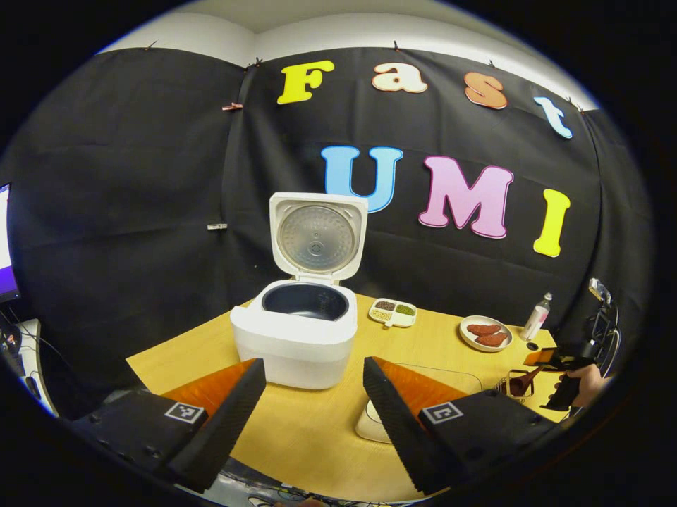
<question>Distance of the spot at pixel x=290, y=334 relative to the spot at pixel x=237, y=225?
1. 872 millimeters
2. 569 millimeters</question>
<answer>1</answer>
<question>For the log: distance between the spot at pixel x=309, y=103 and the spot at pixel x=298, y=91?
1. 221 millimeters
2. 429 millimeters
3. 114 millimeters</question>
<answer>3</answer>
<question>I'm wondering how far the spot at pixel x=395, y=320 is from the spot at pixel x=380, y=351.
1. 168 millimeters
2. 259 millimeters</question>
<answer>1</answer>
